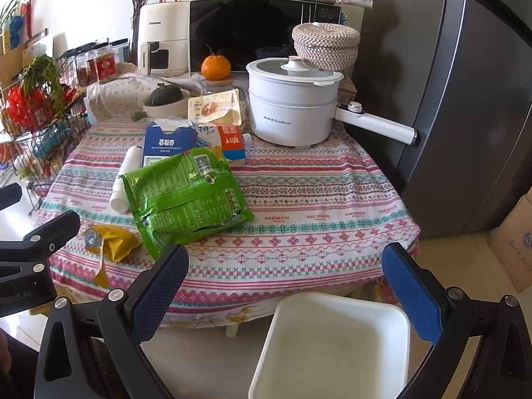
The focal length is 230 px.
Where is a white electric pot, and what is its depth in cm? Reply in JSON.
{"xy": [291, 96], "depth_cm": 46.2}
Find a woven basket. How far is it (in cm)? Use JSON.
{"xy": [329, 46], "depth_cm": 45.4}
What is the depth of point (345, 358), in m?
0.360
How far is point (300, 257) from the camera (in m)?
0.330
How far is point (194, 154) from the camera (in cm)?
34.5
